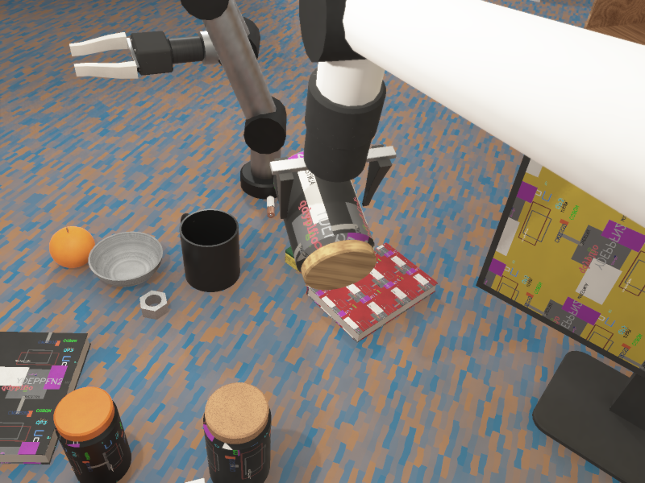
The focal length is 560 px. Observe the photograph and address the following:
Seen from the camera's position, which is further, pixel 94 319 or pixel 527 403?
pixel 94 319

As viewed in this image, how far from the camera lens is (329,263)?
0.584 metres

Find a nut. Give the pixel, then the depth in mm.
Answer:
(152,299), 881 mm

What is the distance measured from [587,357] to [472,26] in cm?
73.6

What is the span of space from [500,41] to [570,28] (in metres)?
0.028

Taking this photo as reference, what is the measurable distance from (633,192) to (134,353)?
0.756 metres

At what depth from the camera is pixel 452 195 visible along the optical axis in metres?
1.160

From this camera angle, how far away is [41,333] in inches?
31.48

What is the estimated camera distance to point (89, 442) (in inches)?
23.61

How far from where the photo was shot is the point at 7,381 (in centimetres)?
73.9

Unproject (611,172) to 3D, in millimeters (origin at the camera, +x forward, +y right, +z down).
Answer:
(186, 95, -23)

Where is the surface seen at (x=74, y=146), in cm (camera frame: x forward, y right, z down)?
(118.9, -52.3, -20.0)

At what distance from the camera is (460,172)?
122.4cm

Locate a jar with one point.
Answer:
(93, 435)

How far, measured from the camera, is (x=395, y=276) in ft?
3.091

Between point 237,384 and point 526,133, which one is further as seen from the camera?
point 237,384

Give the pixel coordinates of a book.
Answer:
(376, 295)

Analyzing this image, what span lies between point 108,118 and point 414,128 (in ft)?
2.330

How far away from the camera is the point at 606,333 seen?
71.9 cm

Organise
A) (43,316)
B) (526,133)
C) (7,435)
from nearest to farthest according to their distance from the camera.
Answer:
(526,133) → (7,435) → (43,316)
